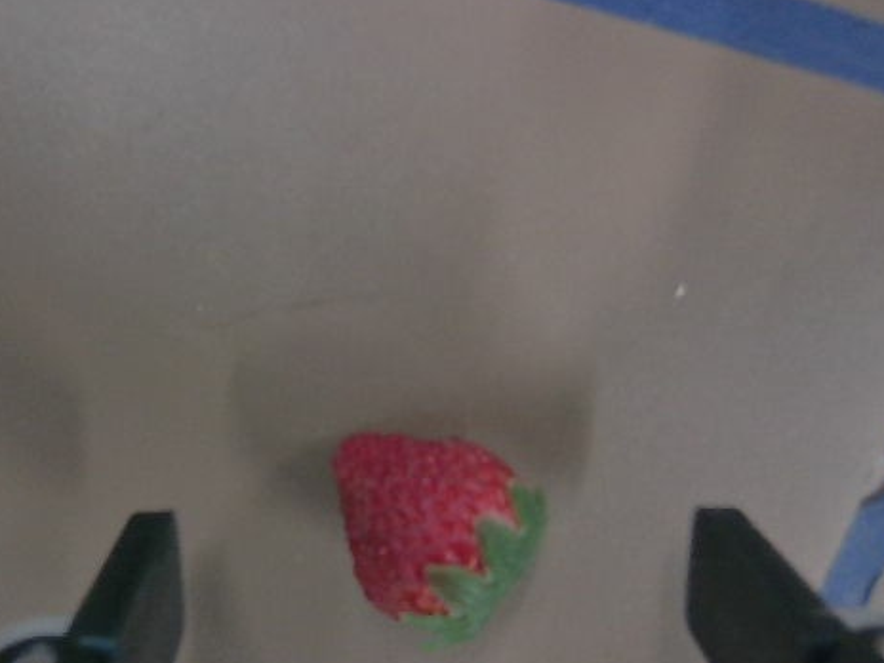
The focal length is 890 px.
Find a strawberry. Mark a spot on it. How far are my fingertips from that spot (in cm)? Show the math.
Where the fingertips would meet: at (432, 538), depth ≈ 15.9 cm
Strawberry: at (442, 530), depth ≈ 14.1 cm
Ahead = object depth - fingertip depth = 14.1 - 15.9 = -1.8 cm
Right of the fingertips ≈ 0.0 cm
Down from the fingertips ≈ -0.6 cm
Straight-line distance = √(ahead² + right² + down²) = √((-1.8)² + 0.0² + (-0.6)²) = 1.9 cm
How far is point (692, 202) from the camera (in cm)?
14.6
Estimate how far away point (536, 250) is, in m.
0.149
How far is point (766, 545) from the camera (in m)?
0.129
